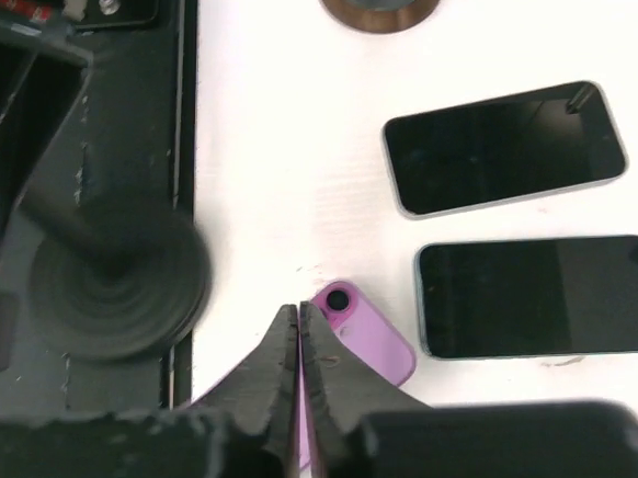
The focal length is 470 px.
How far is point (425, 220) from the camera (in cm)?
30.8
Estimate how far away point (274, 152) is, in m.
0.326
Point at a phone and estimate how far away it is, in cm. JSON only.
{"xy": [524, 144], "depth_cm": 31.0}
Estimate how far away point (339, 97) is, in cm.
33.2
